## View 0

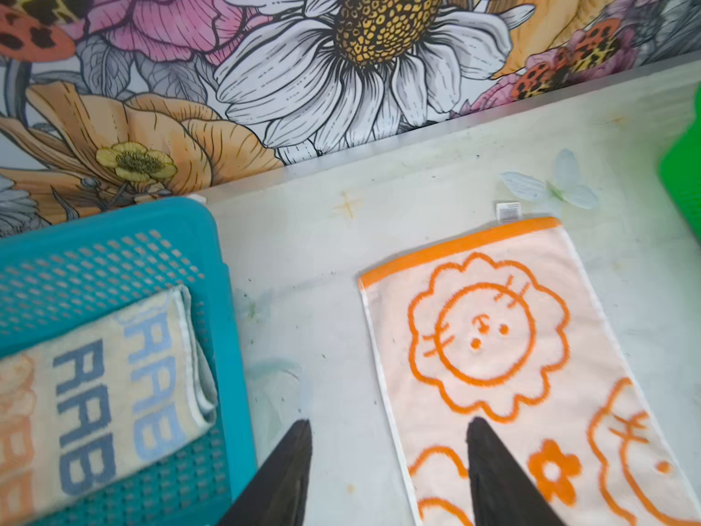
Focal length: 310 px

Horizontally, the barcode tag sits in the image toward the right.
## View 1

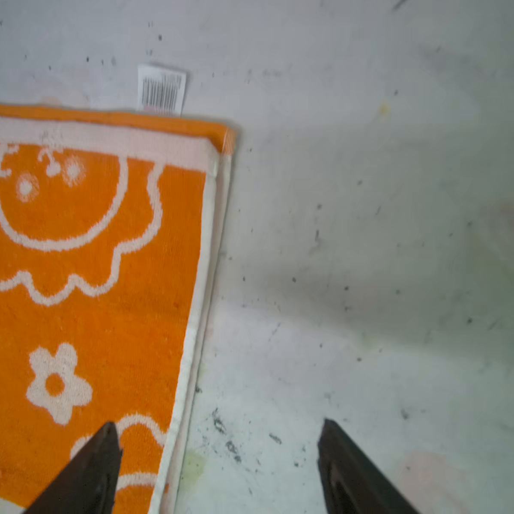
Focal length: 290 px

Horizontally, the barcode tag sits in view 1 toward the left.
